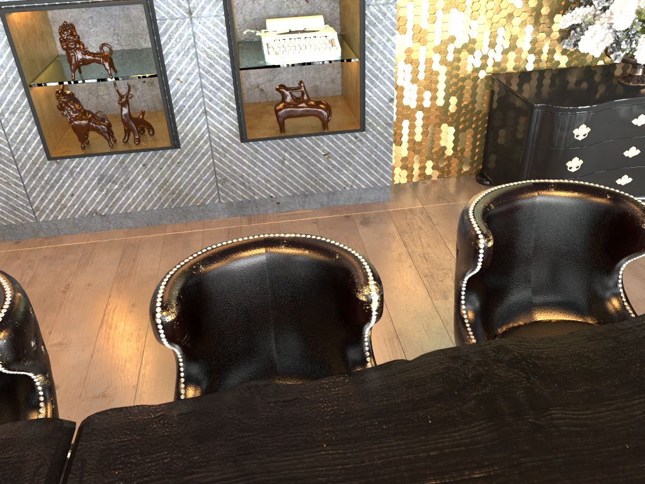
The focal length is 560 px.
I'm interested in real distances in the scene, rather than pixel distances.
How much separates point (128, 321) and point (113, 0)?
1.60 m

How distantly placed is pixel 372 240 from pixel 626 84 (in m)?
1.75

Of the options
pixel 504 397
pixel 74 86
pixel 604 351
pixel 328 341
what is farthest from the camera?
pixel 74 86

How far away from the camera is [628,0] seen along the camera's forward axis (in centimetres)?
294

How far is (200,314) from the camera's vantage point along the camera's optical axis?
1265 mm

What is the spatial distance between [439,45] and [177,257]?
2048 mm

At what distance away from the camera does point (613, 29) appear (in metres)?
2.96

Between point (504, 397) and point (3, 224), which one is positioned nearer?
point (504, 397)

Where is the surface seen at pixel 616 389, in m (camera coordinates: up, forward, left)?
(-0.31, 1.12, -0.59)

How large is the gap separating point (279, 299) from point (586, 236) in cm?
84

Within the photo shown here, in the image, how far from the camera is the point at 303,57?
3.12 meters

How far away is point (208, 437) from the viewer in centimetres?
106

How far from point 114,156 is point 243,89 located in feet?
3.25

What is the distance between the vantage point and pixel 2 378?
129cm

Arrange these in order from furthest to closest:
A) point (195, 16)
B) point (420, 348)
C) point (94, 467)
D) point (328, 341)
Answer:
point (195, 16), point (420, 348), point (328, 341), point (94, 467)

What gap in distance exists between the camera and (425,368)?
3.89 feet

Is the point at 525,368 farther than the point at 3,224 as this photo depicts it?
No

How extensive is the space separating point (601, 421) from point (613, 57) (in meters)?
2.51

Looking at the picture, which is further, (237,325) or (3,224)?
(3,224)

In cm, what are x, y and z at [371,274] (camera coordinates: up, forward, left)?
(-8, 119, -10)

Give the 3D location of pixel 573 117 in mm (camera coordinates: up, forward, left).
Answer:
(646, 3040, -1366)

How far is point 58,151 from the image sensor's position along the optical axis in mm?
3215

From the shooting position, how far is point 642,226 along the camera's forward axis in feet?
4.45
